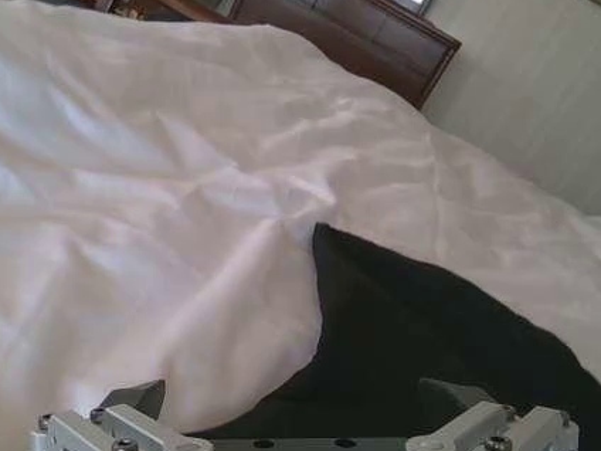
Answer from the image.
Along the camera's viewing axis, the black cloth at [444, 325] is 39.0 centimetres out.
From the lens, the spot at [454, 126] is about 347.4 centimetres away.
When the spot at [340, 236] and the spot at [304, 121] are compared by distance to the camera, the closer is the spot at [340, 236].
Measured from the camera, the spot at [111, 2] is 160.1 centimetres away.
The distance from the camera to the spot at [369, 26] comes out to 294.1 centimetres.
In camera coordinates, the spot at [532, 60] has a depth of 330.2 centimetres.
